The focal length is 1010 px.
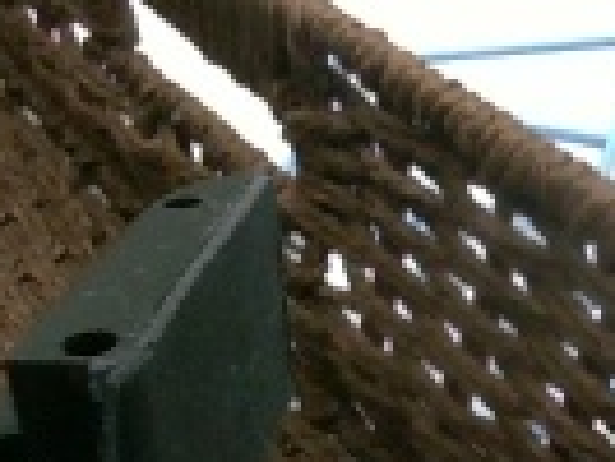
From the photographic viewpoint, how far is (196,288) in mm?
92

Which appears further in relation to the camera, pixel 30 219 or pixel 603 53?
pixel 603 53

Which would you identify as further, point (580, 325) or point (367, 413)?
point (367, 413)

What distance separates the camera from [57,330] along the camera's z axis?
0.279 ft

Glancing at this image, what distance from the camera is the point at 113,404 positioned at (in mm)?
79

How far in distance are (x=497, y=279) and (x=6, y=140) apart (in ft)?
0.73

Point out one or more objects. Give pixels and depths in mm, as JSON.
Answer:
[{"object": "basket wall", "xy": [566, 330], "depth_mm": 160}]

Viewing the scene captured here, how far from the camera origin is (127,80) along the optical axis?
28.0cm

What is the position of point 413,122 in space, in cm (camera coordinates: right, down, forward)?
(1.9, -1.9, 17.7)

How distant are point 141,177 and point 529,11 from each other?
0.18 m

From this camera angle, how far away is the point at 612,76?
36.4 cm

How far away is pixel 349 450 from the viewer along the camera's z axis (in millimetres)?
248

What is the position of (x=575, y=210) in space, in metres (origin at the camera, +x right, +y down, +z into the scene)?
(0.040, -0.003, 0.147)

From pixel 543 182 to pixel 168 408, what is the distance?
8.5 cm

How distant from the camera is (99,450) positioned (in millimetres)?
81

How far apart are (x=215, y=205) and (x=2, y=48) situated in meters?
0.29

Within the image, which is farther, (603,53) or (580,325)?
(603,53)

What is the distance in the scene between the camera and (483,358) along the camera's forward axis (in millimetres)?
184
